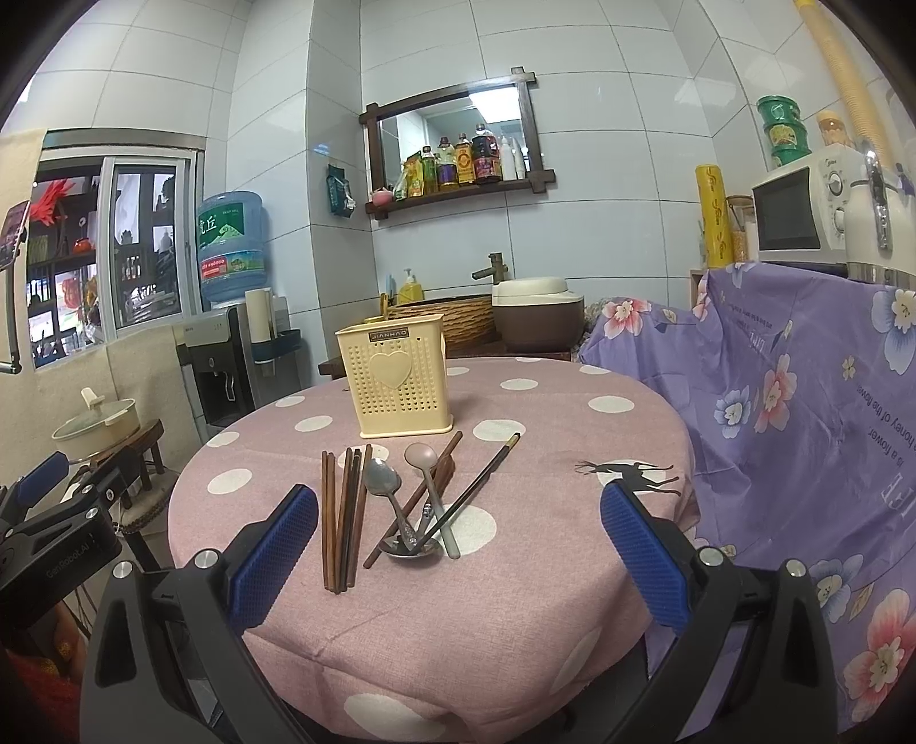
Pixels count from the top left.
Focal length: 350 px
How broad is the cream holder at <397, 380> (inches)? -> 5.2 in.
